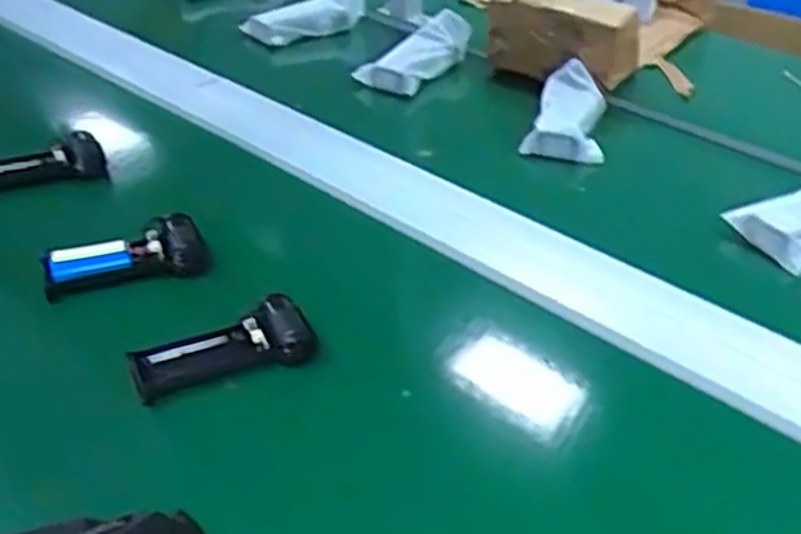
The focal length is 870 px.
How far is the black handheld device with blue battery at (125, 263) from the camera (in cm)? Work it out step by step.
Edge pixels: (43, 270), (204, 240)
Actual size ≈ 17.1 cm
Size in pixels = √((204 − 43)² + (270 − 240)²) = 164 px
Distance from the camera = focal length × actual size / size in pixels = 870 × 17.1 / 164 = 90.7 cm
